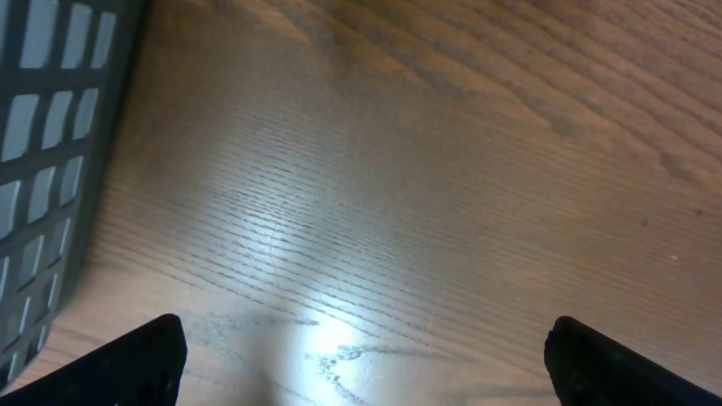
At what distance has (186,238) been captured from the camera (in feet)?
0.857

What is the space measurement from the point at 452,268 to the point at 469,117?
106 millimetres

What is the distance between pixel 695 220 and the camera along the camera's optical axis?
0.266 m

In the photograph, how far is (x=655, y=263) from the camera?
275 millimetres

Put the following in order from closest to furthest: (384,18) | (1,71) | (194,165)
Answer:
(1,71) → (384,18) → (194,165)

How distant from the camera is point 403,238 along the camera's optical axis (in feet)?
0.868

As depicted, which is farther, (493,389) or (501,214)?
(493,389)

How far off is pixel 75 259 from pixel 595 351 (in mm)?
290

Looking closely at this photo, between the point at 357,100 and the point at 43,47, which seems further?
the point at 357,100

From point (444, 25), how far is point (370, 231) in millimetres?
138

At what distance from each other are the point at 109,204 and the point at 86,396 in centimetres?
22.6

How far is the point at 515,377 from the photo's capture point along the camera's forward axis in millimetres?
300

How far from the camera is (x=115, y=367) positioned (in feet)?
0.238

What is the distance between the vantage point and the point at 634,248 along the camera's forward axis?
0.889 ft

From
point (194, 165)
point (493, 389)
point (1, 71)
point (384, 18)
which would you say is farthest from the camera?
point (493, 389)

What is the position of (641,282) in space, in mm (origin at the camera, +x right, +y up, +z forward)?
(209, -59, 279)

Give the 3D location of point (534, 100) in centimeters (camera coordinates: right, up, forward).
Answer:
(11.0, 6.5, 24.0)

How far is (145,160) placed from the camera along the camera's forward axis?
0.806ft

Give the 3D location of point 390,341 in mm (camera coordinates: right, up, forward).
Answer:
(22, -105, 288)

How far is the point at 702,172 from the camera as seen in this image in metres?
0.256

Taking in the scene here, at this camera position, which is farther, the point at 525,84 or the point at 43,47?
the point at 525,84

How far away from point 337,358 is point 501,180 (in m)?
0.179

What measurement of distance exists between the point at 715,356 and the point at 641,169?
178 mm
